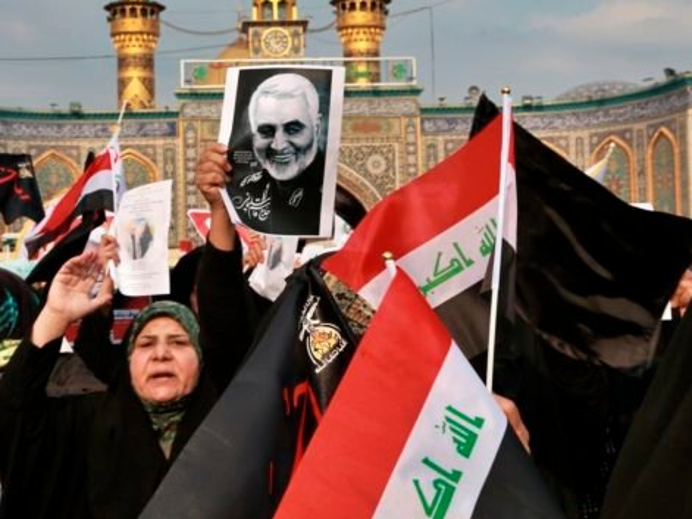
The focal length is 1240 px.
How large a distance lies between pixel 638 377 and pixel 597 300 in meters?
0.26

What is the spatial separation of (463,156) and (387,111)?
80.5 ft

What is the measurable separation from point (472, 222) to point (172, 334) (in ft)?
2.66

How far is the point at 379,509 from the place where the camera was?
1892mm

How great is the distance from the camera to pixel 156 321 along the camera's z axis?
317 centimetres

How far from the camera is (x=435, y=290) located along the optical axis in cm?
307

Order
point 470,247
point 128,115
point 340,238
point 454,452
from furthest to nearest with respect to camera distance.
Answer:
point 128,115 > point 340,238 > point 470,247 > point 454,452

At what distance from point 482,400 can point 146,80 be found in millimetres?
27323

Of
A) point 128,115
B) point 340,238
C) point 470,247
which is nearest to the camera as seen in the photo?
point 470,247

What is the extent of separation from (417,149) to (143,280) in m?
22.0

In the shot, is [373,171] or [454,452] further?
[373,171]

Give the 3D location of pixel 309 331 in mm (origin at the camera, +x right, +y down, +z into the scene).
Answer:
(-72, 139, 2408)

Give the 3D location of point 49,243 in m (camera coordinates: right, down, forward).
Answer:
(-1.64, -0.09, 6.77)

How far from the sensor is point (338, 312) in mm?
2419

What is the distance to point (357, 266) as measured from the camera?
2.74 m

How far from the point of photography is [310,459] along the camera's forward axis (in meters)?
1.90

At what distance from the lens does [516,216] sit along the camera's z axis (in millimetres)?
3232

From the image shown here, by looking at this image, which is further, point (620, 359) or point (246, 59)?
point (246, 59)

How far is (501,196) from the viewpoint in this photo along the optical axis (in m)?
2.81

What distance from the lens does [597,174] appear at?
738 centimetres

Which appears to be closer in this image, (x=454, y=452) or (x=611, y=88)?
(x=454, y=452)

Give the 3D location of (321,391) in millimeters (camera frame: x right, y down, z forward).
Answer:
(-47, 249, 2344)

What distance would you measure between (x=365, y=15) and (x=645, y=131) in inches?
270
